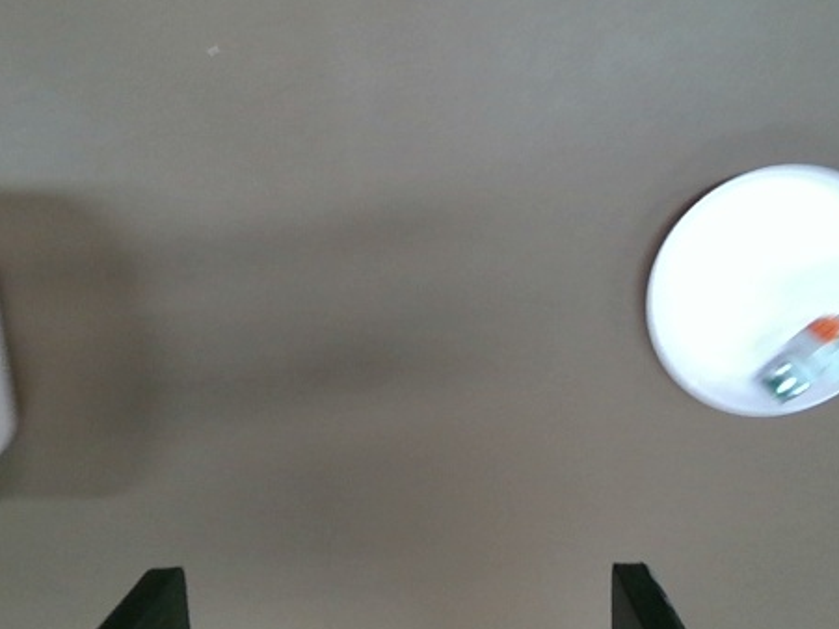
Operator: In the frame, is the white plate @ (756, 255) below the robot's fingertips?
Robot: No.
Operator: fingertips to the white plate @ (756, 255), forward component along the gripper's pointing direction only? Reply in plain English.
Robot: The approach-axis offset between the TCP and the white plate @ (756, 255) is 37.1cm.
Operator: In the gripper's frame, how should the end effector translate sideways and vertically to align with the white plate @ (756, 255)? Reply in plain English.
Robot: The alignment correction needed for the white plate @ (756, 255) in the tool frame is 24.1cm to the right and 6.2cm up.
